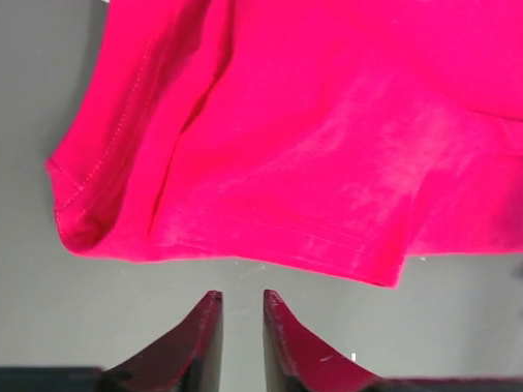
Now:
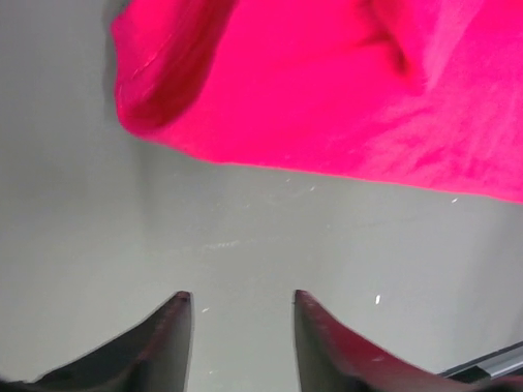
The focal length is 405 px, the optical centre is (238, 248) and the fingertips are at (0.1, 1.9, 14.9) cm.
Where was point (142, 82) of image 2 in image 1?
[75, 208]
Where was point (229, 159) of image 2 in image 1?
[163, 257]
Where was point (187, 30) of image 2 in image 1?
[110, 161]
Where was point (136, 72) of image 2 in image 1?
[69, 201]
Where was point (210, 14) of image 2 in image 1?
[129, 146]
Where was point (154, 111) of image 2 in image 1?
[90, 230]
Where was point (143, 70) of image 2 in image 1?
[74, 199]
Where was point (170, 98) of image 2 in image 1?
[104, 216]
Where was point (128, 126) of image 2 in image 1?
[69, 246]
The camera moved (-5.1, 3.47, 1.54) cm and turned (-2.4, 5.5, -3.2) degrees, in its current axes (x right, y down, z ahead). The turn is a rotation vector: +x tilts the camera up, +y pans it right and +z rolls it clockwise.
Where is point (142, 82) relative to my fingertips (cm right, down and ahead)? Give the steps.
In image 1: (75, 208)
Lens distortion: small
With the camera's turn undone = (75, 208) rotated by (2.4, -5.5, 3.2) degrees = (30, 178)
Disparity in x = 30 - 142 = -112 px
Pixels from centre = 30 - 238 = -208 px
Depth = (focal length * move right - pixels from centre * move ahead) / disparity = (405 * (-5.1) - (-208) * 1.54) / (-112) = (-2065.5 - (-320.32)) / (-112) = -1745.18 / (-112) = 15.6 cm
Right of the camera = (x - centre x) * depth / focal length = (142 - 238) * 15.6 / 405 = -3.7 cm
Down from the camera = (y - centre y) * depth / focal length = (82 - 248) * 15.6 / 405 = -6.4 cm
From the fingertips = (right, down, depth) - fingertips = (-3.7, -6.4, 15.6) - (0.1, 1.9, 14.9) = (-3.8, -8.3, 0.7) cm
Between the fingers? no
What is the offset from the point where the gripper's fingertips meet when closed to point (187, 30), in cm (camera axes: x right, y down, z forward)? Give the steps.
In image 1: (110, 161)
Lens distortion: small
With the camera's turn undone = (110, 161) rotated by (2.4, -5.5, 3.2) degrees = (70, 131)
Disparity in x = 70 - 187 = -117 px
Pixels from centre = 70 - 238 = -168 px
Depth = (focal length * move right - pixels from centre * move ahead) / disparity = (405 * (-5.1) - (-168) * 1.54) / (-117) = (-2065.5 - (-258.72)) / (-117) = -1806.78 / (-117) = 15.4 cm
Right of the camera = (x - centre x) * depth / focal length = (187 - 238) * 15.4 / 405 = -1.9 cm
Down from the camera = (y - centre y) * depth / focal length = (30 - 248) * 15.4 / 405 = -8.3 cm
From the fingertips = (right, down, depth) - fingertips = (-1.9, -8.3, 15.4) - (0.1, 1.9, 14.9) = (-2.0, -10.2, 0.5) cm
Between the fingers? no
